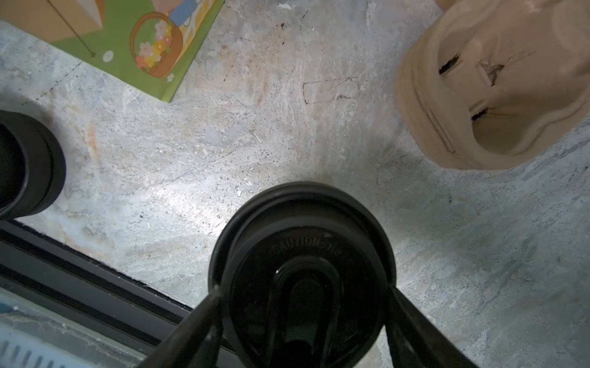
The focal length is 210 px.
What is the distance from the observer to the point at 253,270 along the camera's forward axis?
86 millimetres

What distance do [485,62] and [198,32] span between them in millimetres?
242

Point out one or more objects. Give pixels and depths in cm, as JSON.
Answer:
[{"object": "black lid", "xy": [303, 229], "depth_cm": 8.4}]

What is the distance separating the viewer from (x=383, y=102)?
8.10 inches

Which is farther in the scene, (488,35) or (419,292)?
(419,292)

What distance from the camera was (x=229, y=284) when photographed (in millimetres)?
85

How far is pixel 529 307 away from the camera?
23.2 centimetres

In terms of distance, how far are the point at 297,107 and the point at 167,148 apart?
5.12 inches

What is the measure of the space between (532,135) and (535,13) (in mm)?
76

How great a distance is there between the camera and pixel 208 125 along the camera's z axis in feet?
0.651

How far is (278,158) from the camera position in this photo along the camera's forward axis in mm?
204

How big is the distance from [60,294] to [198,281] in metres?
0.130

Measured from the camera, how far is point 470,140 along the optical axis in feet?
0.439

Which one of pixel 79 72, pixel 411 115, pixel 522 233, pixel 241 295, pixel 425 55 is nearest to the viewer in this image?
pixel 241 295

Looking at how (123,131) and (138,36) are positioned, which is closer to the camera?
(138,36)

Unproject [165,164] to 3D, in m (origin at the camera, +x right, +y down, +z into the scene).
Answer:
(-0.129, -0.016, 0.199)

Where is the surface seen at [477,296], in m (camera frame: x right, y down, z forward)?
(0.194, 0.118, 0.227)

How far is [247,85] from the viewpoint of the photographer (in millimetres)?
197
